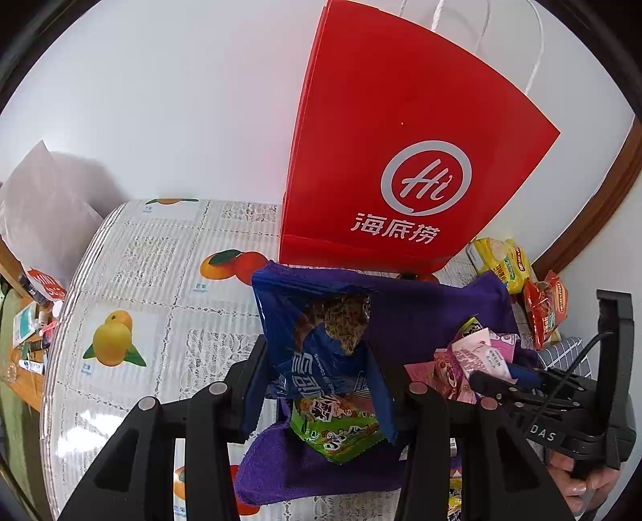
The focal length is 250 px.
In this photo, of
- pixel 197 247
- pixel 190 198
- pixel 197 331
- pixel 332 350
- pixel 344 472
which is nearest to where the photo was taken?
pixel 332 350

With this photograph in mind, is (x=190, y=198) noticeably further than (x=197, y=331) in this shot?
Yes

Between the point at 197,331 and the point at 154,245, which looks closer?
the point at 197,331

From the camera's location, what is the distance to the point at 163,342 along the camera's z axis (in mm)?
197

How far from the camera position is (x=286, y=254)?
0.28m

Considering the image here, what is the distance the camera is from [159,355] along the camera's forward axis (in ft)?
0.62

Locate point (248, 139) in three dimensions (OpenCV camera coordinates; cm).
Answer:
(-8.9, -15.3, 27.2)

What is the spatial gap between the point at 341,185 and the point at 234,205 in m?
0.20

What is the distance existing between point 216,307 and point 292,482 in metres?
0.18

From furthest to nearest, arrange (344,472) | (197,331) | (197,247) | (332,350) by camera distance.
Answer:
(197,247), (197,331), (344,472), (332,350)

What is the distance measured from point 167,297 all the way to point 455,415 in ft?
0.88

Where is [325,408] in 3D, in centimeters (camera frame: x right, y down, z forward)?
(0.3, 10.2, 14.9)

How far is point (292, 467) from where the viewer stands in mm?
135

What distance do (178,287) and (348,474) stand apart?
0.822ft

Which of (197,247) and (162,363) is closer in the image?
(162,363)

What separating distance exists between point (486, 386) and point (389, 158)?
19.9cm

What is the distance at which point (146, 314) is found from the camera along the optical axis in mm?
208

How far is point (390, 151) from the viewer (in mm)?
165

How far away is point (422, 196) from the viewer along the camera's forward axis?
7.93 inches

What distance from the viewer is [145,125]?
22.4cm

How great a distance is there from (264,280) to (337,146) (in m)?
0.12

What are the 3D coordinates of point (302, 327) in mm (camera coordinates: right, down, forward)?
(-7, 27, 96)

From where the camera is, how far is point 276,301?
0.10 metres
